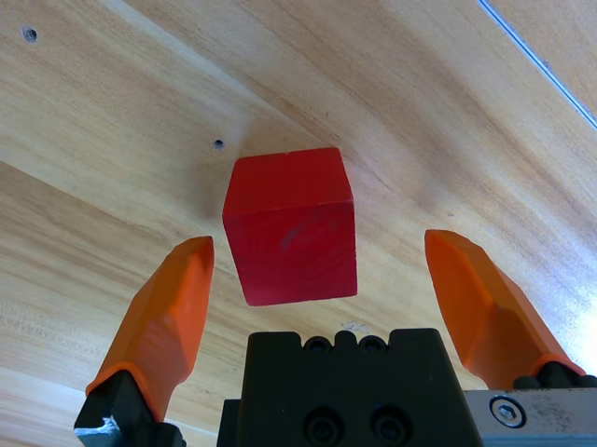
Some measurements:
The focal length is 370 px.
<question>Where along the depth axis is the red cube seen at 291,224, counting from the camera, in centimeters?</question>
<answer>11.0 centimeters</answer>
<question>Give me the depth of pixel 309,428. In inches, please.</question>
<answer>2.4 inches</answer>
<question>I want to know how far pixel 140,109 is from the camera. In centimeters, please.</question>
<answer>13.1 centimeters</answer>
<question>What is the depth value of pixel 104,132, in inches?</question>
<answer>5.3 inches</answer>
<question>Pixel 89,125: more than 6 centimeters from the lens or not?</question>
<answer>yes</answer>
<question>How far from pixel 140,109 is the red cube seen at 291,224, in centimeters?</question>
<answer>7.2 centimeters</answer>
